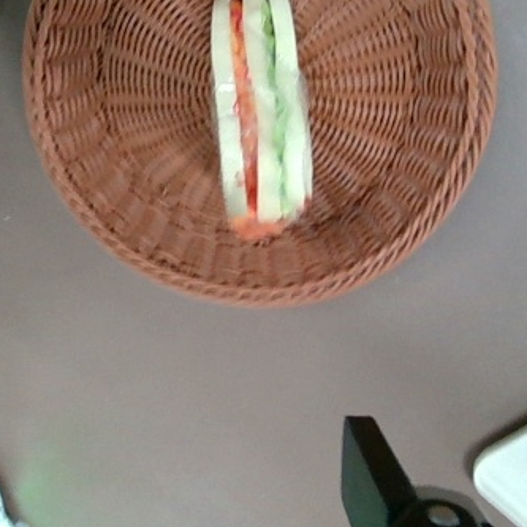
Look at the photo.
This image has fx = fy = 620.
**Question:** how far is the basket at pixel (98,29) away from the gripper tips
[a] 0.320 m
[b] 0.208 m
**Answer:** [a] 0.320 m

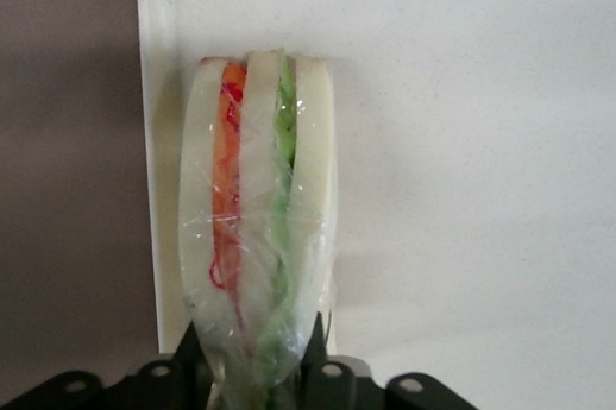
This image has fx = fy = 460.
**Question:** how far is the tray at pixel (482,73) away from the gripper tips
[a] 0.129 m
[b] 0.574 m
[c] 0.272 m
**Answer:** [a] 0.129 m

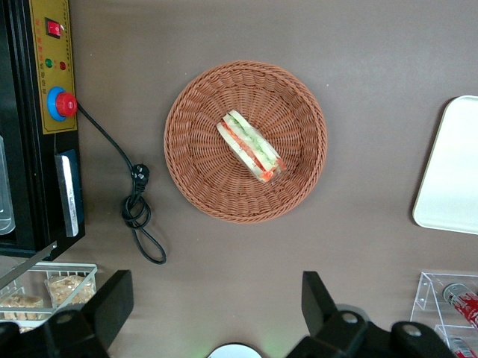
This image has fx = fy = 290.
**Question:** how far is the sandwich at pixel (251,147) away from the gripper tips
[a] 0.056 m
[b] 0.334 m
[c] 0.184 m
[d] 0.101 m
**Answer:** [b] 0.334 m

